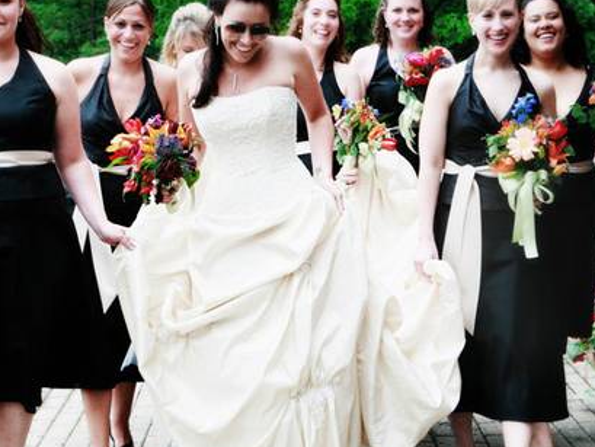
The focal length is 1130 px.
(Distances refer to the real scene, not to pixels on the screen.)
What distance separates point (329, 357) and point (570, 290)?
1.35m

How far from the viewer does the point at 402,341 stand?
4955 millimetres

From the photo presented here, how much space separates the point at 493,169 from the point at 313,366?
117cm

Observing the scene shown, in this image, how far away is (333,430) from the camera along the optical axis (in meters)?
4.70

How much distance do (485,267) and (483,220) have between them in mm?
210

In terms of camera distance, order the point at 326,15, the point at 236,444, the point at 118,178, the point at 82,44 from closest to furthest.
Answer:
1. the point at 236,444
2. the point at 118,178
3. the point at 326,15
4. the point at 82,44

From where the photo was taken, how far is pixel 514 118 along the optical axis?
16.2 feet

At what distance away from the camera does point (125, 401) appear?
5.91 metres

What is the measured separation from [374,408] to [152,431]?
1905mm

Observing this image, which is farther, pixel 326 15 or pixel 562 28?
pixel 326 15

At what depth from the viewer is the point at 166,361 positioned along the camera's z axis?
4.83m

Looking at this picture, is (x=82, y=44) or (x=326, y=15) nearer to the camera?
(x=326, y=15)

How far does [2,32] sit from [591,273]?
9.71 ft

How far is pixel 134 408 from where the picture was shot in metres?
6.94

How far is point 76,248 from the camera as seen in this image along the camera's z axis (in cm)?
489

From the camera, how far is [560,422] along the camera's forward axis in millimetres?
6469

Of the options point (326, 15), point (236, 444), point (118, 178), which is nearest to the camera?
point (236, 444)

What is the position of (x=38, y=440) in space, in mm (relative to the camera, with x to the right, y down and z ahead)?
(-1414, 1181, 6199)

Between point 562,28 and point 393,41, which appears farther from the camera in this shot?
point 393,41

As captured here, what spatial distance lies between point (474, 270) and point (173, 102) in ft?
5.76

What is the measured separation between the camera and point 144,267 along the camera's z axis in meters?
4.88

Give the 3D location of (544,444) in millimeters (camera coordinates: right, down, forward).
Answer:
(1209, 1079, 5670)

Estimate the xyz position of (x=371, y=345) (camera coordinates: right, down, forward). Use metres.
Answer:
(0.31, 0.52, 4.87)
